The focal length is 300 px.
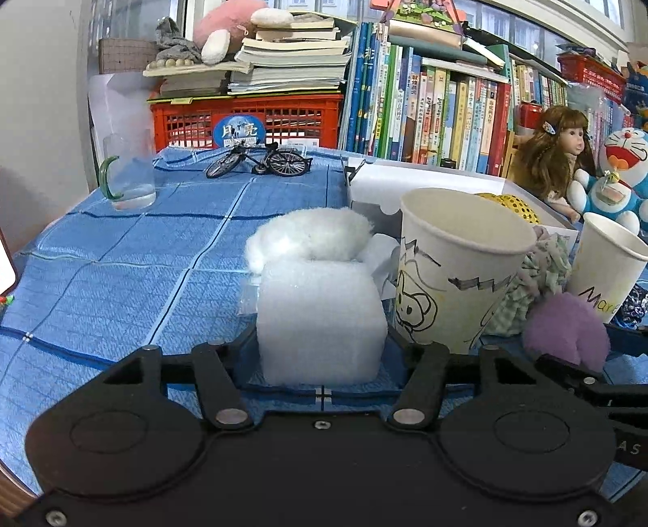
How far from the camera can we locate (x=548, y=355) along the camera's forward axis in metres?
0.140

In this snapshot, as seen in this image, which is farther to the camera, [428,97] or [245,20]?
[428,97]

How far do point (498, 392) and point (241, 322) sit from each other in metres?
0.158

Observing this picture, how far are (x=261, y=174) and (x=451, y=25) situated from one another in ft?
1.782

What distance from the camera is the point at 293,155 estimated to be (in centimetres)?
51.0

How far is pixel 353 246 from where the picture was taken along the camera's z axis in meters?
0.207

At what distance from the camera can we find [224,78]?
0.475 meters

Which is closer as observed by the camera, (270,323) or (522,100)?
(270,323)

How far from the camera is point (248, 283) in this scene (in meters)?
0.218

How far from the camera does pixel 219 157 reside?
52.0cm

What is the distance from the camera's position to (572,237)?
280 mm

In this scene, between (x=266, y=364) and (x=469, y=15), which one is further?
(x=469, y=15)

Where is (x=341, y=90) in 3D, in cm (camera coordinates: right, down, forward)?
(3.5, -30.4, 50.0)

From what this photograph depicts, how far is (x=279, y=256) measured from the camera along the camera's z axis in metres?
0.190

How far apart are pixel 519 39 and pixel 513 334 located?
971 mm

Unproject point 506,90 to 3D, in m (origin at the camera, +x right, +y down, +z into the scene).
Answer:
(0.383, -0.342, 0.471)

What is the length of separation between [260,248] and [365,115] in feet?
1.419

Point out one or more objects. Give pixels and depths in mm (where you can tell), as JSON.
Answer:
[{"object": "glass mug", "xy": [128, 174]}, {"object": "white foam block", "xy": [320, 316], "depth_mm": 125}, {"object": "toy bicycle", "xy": [259, 160], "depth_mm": 492}, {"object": "white fluffy ball", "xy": [308, 239], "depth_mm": 197}, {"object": "white box", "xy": [425, 183]}]
